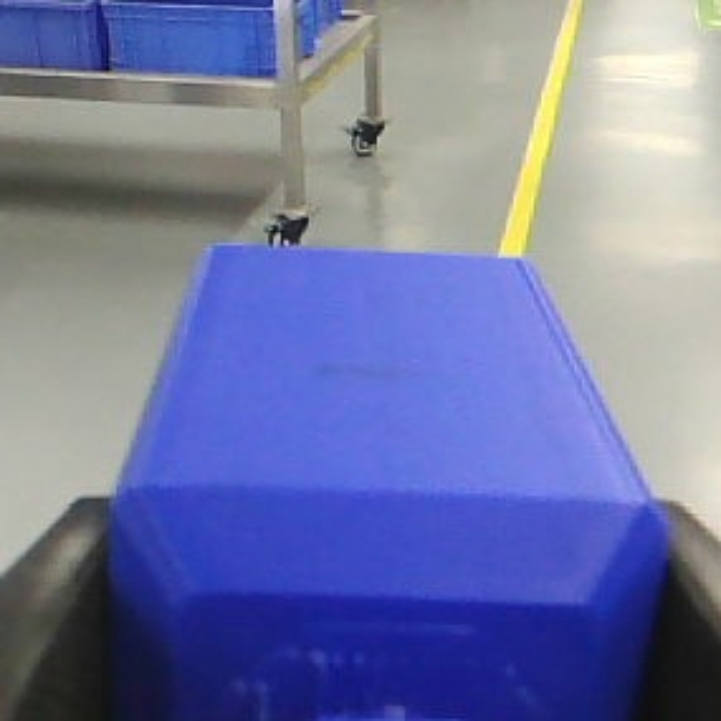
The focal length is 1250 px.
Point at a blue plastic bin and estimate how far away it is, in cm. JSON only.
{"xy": [454, 557], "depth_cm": 9.9}
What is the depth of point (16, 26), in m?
2.788
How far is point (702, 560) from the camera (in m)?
0.109
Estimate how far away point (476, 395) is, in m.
0.122
